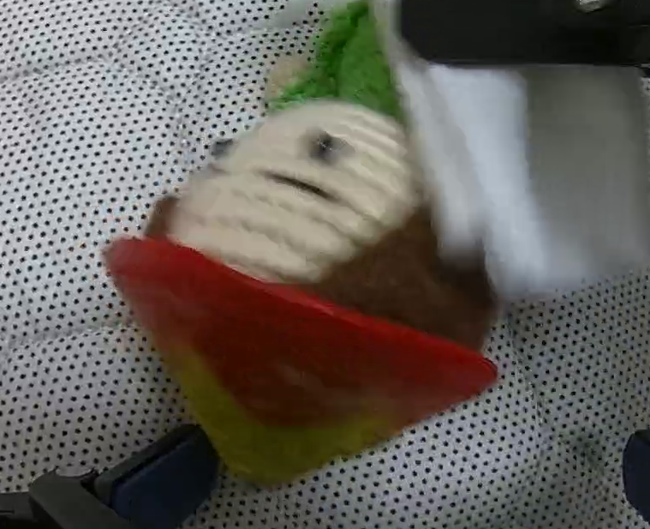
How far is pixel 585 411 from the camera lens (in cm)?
16.2

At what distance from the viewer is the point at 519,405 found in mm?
160

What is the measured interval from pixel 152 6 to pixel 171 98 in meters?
0.031

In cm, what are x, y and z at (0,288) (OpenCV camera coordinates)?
(-8.0, 0.5, 14.4)

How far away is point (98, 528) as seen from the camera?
0.082m

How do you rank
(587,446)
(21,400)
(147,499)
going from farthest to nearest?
(587,446) → (21,400) → (147,499)

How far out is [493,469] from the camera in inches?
6.07

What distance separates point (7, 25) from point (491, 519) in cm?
18.8

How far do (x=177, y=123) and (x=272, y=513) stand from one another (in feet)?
0.329

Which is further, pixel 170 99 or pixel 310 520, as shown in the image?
pixel 170 99

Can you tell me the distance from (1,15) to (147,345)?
10.5cm

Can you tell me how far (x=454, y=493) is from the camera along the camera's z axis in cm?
15.1

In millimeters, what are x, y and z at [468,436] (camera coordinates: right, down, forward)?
(35, 43, 155)

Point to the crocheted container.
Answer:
[313,261]

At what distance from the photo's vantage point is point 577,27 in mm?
78

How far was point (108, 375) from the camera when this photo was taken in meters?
0.144

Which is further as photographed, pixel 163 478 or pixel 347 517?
pixel 347 517

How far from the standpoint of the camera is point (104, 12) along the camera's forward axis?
167mm
